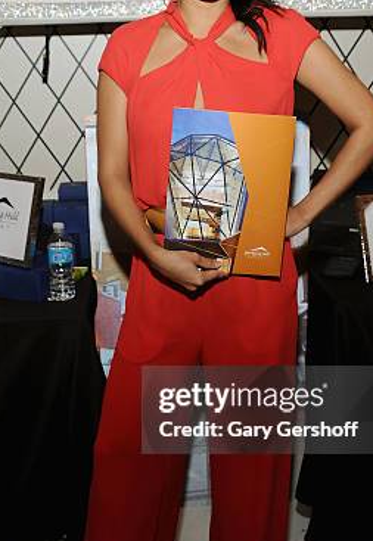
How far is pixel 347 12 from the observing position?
7.25ft

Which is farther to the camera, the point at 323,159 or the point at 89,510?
the point at 323,159

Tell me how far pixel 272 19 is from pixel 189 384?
76 centimetres

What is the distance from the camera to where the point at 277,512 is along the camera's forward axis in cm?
174

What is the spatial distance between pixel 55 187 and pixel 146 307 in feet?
3.03

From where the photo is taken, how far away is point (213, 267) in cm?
155

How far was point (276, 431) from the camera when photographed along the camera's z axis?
168cm

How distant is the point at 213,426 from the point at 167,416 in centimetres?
10

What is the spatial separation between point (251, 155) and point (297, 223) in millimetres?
224

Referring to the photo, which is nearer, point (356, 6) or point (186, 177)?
point (186, 177)

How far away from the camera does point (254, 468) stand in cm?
168

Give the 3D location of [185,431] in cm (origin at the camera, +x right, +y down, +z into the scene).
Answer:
(0, 35, 178)

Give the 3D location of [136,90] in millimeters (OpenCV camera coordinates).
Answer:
(-95, -340, 1526)

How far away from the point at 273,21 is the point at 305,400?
1.02m

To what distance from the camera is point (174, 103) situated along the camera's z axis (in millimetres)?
1497

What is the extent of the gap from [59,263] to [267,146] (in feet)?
2.26

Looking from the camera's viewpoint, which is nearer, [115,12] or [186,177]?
[186,177]

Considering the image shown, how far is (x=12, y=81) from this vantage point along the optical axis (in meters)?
2.35

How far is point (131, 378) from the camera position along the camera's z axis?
65.4 inches

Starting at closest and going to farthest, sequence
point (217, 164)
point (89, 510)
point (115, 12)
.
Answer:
point (217, 164) < point (89, 510) < point (115, 12)

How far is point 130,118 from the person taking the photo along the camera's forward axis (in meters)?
1.55

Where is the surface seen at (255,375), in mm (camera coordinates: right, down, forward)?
(141, 213, 1643)

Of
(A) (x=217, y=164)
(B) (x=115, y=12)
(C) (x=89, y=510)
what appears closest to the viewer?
(A) (x=217, y=164)
